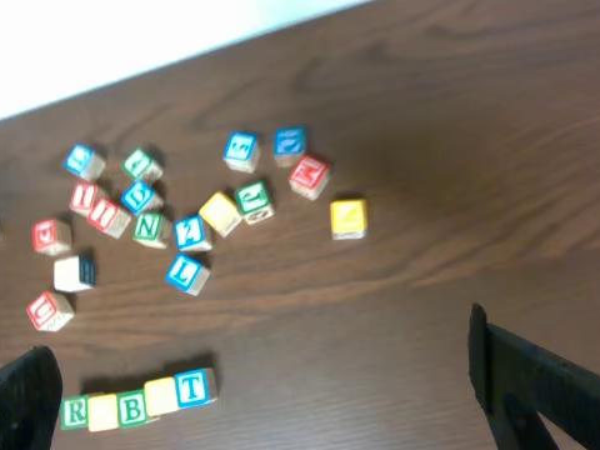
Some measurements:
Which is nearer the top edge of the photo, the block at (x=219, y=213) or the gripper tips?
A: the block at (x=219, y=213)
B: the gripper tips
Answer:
A
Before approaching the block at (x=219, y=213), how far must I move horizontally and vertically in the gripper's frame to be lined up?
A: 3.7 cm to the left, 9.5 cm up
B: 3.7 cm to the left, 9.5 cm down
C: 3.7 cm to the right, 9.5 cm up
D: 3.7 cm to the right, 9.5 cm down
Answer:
B
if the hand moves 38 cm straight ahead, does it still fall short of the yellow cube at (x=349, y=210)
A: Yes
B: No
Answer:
B
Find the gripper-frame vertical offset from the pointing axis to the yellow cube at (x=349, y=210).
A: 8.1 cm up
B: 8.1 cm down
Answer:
B
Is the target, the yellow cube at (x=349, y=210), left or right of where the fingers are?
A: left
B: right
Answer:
B
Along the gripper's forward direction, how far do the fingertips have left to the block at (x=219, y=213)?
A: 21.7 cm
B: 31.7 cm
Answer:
B
